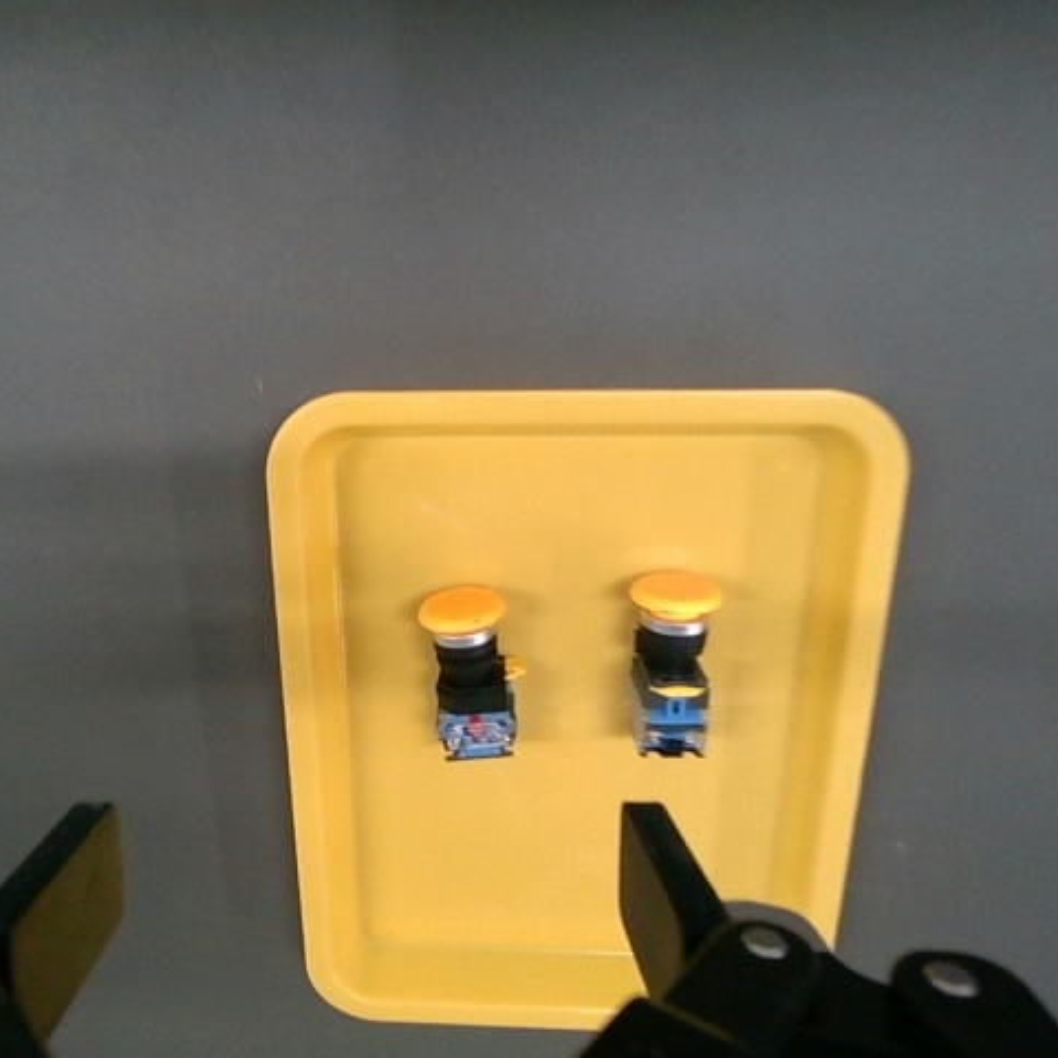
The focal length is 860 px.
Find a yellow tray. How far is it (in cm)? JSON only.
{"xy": [580, 441], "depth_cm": 38.0}
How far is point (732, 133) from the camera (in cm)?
33.9
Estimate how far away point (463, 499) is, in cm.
39.2
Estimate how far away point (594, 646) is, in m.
0.409
